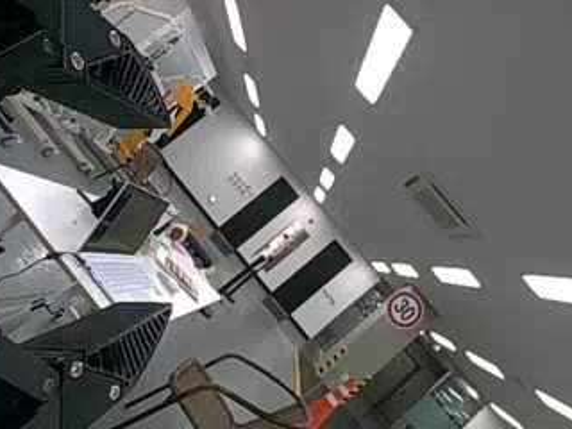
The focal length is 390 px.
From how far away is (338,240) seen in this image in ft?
34.322

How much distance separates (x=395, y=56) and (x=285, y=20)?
208.0 centimetres

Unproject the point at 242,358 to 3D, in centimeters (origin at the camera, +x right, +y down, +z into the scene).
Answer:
(-22.8, 75.8, 205.5)

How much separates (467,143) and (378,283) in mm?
8068

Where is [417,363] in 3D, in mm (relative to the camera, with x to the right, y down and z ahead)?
(3650, 4146, 10573)

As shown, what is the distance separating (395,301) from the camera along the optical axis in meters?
4.704

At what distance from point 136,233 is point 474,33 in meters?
2.102

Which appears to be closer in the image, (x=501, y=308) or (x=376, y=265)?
(x=501, y=308)

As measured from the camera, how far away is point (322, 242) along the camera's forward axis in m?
10.388

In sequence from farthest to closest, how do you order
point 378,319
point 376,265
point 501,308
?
point 376,265
point 378,319
point 501,308

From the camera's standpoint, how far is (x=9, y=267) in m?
2.086

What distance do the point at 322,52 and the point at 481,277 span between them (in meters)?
3.238

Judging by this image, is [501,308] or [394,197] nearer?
[501,308]

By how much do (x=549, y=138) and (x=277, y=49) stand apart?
3.846 m

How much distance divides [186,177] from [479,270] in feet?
24.388

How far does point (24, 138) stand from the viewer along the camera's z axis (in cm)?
347.5

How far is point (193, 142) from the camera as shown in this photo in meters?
9.975

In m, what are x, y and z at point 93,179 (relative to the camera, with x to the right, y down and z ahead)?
(-2.143, -0.390, 4.429)

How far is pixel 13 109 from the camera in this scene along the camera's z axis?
12.015ft

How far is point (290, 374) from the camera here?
6.172 meters

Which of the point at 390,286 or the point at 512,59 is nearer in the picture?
the point at 512,59

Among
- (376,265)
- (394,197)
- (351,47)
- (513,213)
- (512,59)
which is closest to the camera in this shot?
(512,59)

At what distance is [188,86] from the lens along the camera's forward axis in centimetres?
628.9
